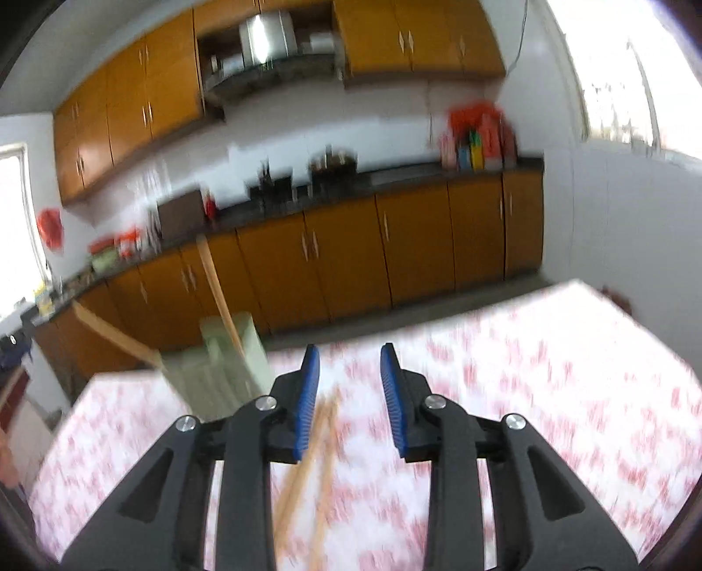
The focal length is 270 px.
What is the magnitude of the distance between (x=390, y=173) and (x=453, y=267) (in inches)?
31.00

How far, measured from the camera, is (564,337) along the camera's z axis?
1.093ft

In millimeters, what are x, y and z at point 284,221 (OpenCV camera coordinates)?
(-336, -334, 1331)

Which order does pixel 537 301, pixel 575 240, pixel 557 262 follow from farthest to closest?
pixel 557 262
pixel 575 240
pixel 537 301

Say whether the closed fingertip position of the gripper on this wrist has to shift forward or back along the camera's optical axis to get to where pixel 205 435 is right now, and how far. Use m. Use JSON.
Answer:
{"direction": "back", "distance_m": 0.062}

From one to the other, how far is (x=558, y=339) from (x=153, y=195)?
246.3 centimetres

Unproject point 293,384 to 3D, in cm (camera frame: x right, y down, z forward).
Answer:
(-2.1, 3.6, 9.4)

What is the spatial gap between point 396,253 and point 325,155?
701 mm

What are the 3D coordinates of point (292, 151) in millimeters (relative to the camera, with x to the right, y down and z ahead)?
(-400, -939, 1677)

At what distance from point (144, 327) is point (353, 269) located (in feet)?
4.977

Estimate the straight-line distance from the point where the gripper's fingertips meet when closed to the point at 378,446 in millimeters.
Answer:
204

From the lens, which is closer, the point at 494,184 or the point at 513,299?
the point at 494,184

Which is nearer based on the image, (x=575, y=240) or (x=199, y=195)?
(x=575, y=240)

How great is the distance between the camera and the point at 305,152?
5.542 feet

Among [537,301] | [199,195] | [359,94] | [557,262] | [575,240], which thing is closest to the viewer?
[537,301]

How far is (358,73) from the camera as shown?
122.6cm

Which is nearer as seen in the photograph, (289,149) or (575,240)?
(575,240)

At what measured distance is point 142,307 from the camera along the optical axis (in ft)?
4.636

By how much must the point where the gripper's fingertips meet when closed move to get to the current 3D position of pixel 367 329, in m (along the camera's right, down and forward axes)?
(0.102, 0.208, 1.413)

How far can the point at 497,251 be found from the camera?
1511mm

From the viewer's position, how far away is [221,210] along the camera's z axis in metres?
1.770

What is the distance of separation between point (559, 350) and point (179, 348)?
199.9cm

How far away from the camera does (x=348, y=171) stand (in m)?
1.480

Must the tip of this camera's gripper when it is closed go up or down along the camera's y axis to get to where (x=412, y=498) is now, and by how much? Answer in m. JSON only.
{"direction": "down", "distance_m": 0.171}

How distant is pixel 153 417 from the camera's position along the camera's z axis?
33.3cm

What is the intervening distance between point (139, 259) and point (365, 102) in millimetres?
1843

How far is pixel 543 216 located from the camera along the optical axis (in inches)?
56.65
